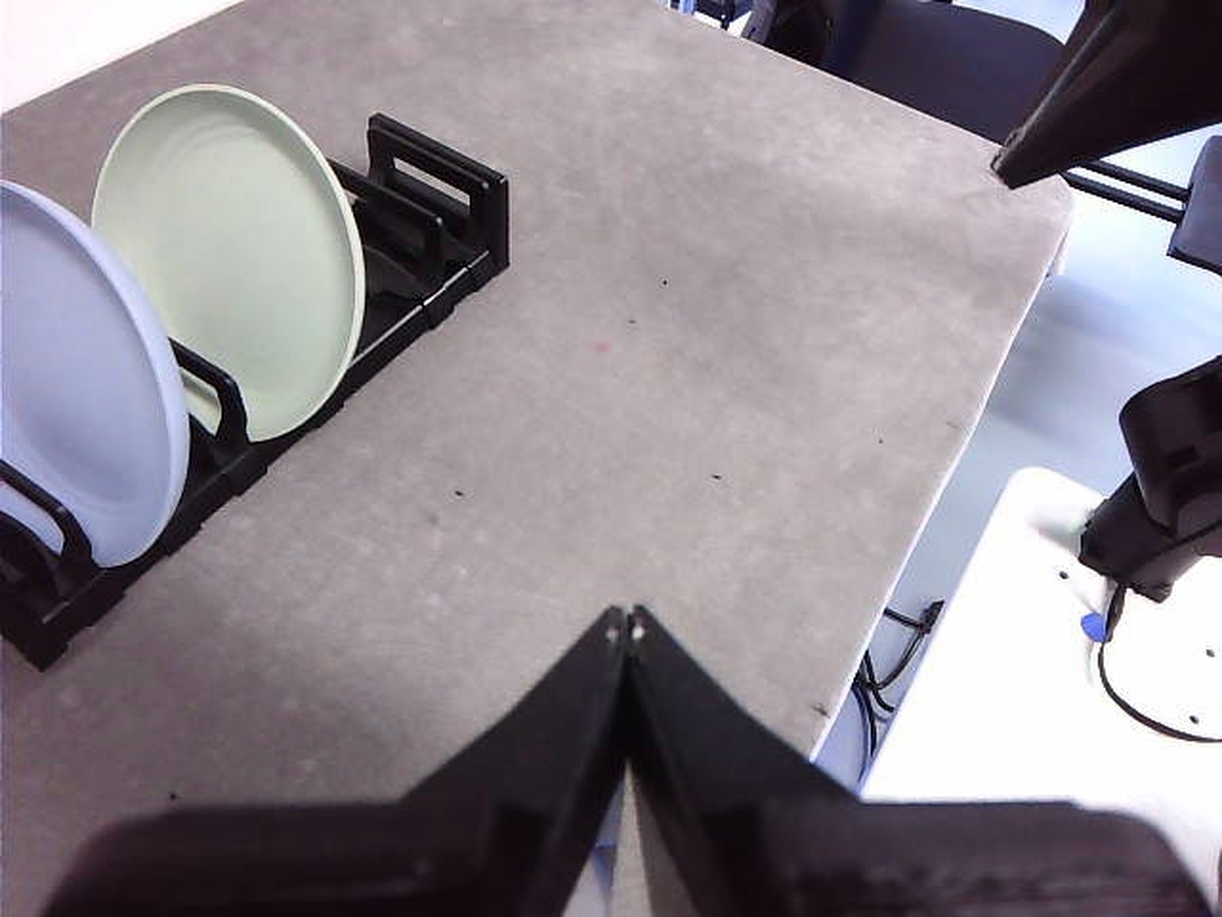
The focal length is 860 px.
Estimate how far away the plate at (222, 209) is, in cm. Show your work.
Physical size ≈ 18.2 cm
Opposite edges: (147, 104), (340, 377)
Apparent size = √((340 - 147)² + (377 - 104)²) = 334 px
Distance from the camera = focal length × physical size / apparent size = 860 × 18.2 / 334 = 46.9 cm
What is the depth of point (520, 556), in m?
0.51
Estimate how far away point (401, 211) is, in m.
0.58
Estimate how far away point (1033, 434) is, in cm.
162.5
